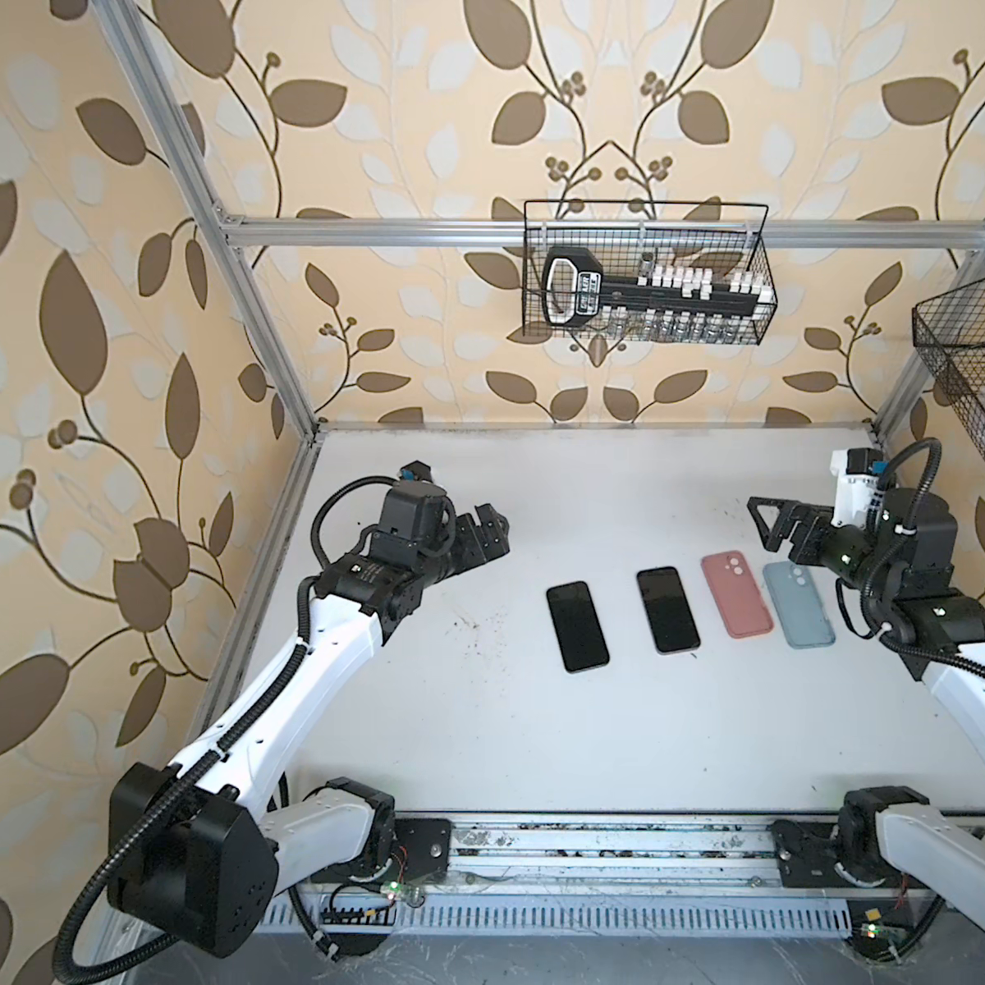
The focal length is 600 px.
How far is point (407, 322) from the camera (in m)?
1.07
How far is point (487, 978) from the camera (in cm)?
68.0
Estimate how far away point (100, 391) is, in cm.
71.6
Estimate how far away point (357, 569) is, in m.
0.57
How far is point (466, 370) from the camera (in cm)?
115.8
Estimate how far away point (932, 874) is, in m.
0.57
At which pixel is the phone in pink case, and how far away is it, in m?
(672, 627), 0.947 m
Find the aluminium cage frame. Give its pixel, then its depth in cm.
(232, 236), 93.8 cm
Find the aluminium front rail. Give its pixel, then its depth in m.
(512, 872), 0.741 m
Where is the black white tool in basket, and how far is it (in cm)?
(574, 290), 85.2 cm
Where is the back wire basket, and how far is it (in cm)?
(637, 270), 82.2 cm
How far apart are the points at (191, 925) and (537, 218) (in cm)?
90.0
